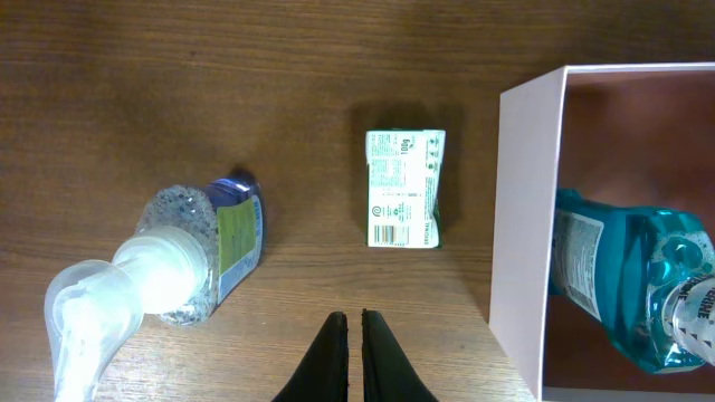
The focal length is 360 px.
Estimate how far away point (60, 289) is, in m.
0.134
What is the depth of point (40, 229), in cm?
30.9
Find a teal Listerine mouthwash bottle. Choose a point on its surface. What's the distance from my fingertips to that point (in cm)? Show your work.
Where the fingertips would meet: at (354, 330), depth ≈ 9.5 cm
Teal Listerine mouthwash bottle: at (631, 252), depth ≈ 16.2 cm
Ahead = object depth - fingertip depth = 16.2 - 9.5 = 6.7 cm
Right of the fingertips ≈ 12.4 cm
Down from the fingertips ≈ -1.1 cm
Distance = sqrt(ahead^2 + right^2 + down^2) = sqrt(6.7^2 + 12.4^2 + (-1.1)^2) = 14.1 cm
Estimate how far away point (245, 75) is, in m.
0.283
